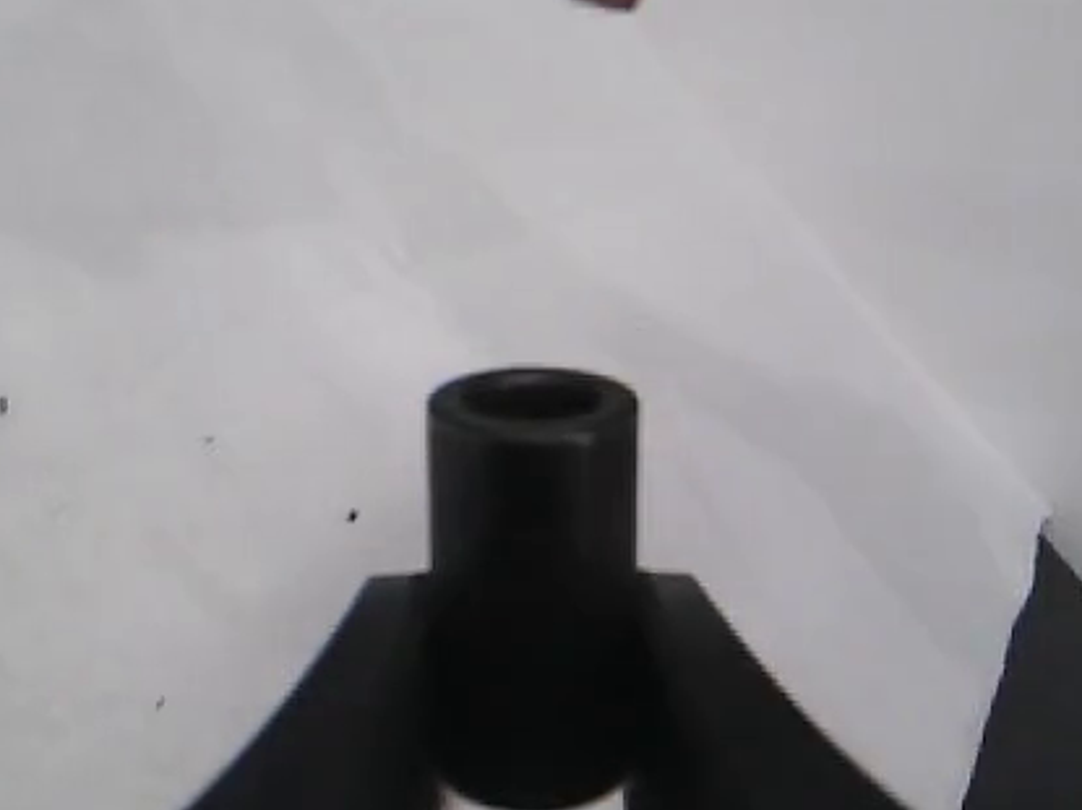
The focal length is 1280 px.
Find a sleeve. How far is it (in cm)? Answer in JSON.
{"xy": [538, 514], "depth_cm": 10.3}
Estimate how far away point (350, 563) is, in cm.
36.6
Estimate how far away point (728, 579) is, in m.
0.487
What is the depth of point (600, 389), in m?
0.115
